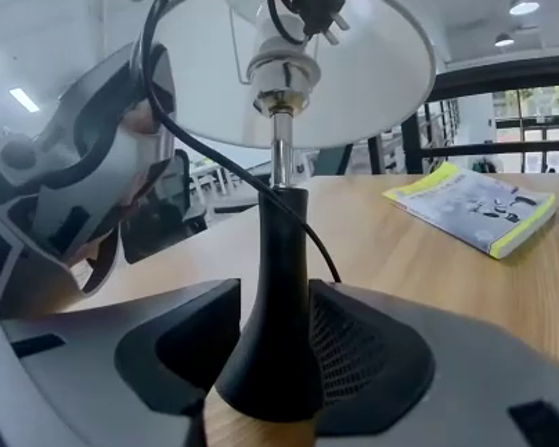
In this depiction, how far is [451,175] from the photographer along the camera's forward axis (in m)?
0.38

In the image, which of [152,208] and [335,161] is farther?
[152,208]

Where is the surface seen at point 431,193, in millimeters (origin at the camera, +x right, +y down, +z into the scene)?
(294, -48, 356)

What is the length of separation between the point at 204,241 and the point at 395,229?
14.88 inches

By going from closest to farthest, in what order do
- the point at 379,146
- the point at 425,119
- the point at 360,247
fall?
1. the point at 360,247
2. the point at 379,146
3. the point at 425,119

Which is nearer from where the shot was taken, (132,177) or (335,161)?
(132,177)

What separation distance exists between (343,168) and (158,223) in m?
1.00

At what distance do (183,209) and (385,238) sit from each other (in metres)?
1.06

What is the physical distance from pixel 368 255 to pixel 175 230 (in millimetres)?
1082

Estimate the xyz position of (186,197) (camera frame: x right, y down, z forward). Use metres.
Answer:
(-0.517, -0.133, 1.091)

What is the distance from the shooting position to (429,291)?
0.653 feet

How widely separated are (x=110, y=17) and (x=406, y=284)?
423.6cm

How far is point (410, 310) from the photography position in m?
0.07

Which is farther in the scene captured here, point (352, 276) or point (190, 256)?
point (190, 256)

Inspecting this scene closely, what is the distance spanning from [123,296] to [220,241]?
21.2 centimetres

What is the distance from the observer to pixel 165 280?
0.34m

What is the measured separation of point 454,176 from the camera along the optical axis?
370 mm

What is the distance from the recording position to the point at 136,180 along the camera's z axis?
7.7cm

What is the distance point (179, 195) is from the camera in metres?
1.08

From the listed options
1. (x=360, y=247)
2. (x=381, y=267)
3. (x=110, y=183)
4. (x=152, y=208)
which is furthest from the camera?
(x=152, y=208)

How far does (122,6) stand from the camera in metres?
1.51

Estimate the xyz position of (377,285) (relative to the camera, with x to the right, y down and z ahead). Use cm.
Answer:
(11.1, 7.4, 23.3)

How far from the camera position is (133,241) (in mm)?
1049
